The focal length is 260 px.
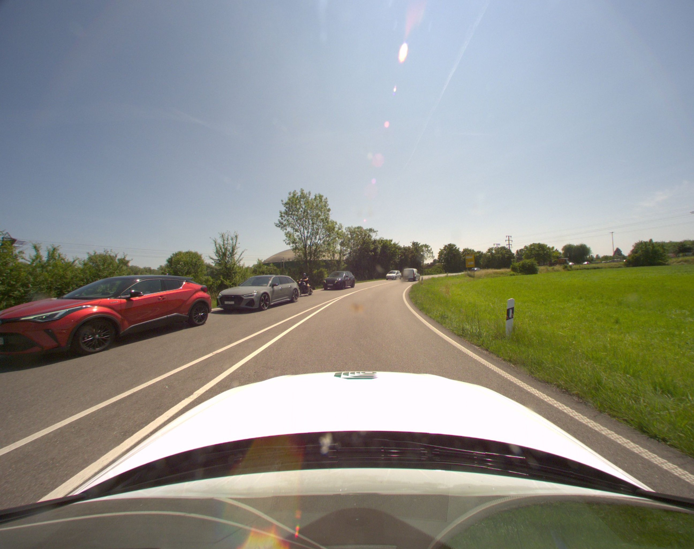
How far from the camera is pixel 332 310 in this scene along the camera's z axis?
10.5 metres

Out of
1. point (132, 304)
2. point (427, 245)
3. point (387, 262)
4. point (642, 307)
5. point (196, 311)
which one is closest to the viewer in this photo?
point (132, 304)

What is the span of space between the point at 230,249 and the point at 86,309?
13369 mm

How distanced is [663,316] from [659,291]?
10.5 meters

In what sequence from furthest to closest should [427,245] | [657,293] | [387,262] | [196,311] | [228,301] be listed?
[427,245], [387,262], [657,293], [228,301], [196,311]

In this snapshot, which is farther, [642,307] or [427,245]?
[427,245]

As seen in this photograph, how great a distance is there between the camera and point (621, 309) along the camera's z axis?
35.9 feet

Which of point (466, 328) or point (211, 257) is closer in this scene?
point (466, 328)

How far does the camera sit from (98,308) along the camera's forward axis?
5336mm

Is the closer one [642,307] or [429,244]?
[642,307]

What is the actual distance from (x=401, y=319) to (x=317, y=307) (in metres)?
4.32

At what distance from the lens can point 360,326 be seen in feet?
23.8

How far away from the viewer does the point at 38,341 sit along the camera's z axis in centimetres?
456

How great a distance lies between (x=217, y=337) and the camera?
6.28 metres

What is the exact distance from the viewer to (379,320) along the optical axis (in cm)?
824

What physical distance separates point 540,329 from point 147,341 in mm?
10468

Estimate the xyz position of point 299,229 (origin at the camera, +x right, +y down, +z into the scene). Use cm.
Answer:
(-560, -459, 2765)

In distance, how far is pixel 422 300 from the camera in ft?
40.2

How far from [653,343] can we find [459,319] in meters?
4.39

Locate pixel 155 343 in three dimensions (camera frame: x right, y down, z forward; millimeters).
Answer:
(-4362, 1546, 5762)

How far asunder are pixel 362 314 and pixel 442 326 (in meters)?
3.15

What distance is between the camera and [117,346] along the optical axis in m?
5.66

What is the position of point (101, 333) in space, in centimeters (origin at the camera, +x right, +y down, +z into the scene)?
(-509, 121, 527)
